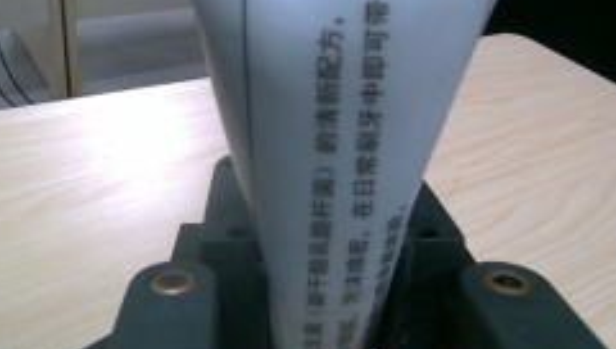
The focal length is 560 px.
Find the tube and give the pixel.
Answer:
[342,147]

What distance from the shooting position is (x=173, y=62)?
172.6 cm

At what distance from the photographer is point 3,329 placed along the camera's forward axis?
248 mm

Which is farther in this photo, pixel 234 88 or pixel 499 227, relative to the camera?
pixel 499 227

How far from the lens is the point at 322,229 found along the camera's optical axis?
69 mm

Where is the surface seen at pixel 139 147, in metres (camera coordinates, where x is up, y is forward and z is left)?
(0.018, 0.373, 0.116)

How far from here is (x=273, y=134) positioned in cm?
6.1

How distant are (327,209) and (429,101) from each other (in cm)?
1.7

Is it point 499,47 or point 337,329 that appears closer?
point 337,329

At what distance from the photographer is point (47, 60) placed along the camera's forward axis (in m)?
1.381

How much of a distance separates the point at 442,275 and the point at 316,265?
0.068 ft

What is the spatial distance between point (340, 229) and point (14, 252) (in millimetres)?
270

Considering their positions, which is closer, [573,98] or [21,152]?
[21,152]

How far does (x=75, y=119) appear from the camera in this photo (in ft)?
1.258

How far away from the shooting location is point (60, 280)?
0.902 ft

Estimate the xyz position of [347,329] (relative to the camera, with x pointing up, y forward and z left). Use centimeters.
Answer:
(-2.2, 8.1, -0.5)

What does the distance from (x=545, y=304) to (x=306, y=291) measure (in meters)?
0.030

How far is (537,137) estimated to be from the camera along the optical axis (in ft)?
1.590
